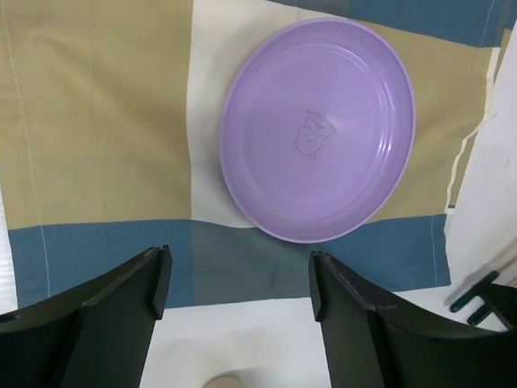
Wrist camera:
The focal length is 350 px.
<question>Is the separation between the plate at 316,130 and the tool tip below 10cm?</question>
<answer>Nope.</answer>
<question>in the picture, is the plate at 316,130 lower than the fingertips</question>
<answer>Nope.</answer>
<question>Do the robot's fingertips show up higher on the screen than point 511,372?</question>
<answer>Yep.</answer>
